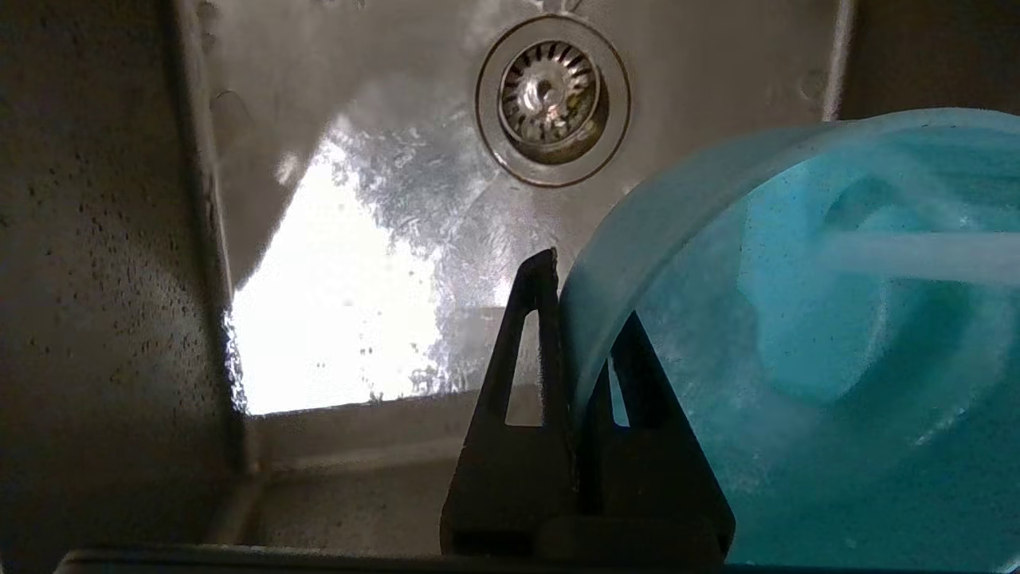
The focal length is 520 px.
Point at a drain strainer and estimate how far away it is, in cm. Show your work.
Position in the image: (554, 88)
Opposite edges: (483, 66), (622, 136)
Span in pixels = sqrt((622 - 483)^2 + (136 - 66)^2) = 156 px
Physical span ≈ 11.6 cm
Distance = focal length * physical span / span in pixels = 520 * 11.6 / 156 = 38.7 cm
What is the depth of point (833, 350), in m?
0.164
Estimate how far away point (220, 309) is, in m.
0.339
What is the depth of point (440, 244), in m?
0.381
